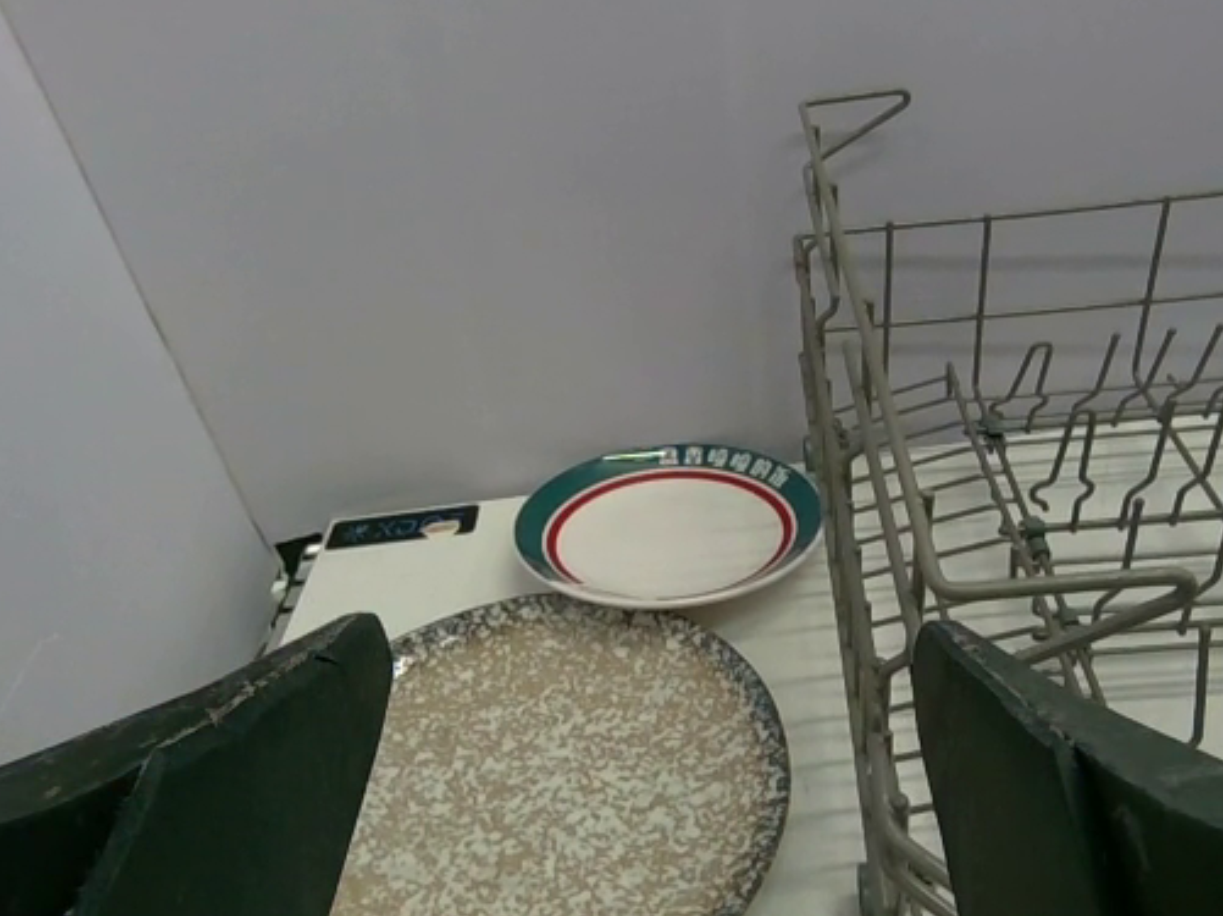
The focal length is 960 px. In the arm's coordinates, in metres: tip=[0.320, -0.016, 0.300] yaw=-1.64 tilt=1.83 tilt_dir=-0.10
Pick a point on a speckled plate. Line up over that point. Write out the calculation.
Speckled plate: at (577, 804)
Where the gripper would land: below the image
Offset right in the image ≈ -0.078 m
Offset up in the image ≈ 0.194 m
Image right, in the arm's axes = (cos(yaw), sin(yaw)) = (cos(-1.64), sin(-1.64)) = (-0.069, -0.998)
Image up, in the arm's axes = (-sin(yaw), cos(yaw)) = (0.998, -0.069)
Move = offset right × image right + offset up × image up = -0.078 × (-0.069, -0.998) + 0.194 × (0.998, -0.069) = (0.199, 0.064) m
New position = tip + move = (0.320, -0.016) + (0.199, 0.064) = (0.519, 0.048) m
Distance to move = √(0.199² + 0.064²) = 0.209 m
Already lined up (within 0.02 m)? 0.209 ≥ 0.02, so no
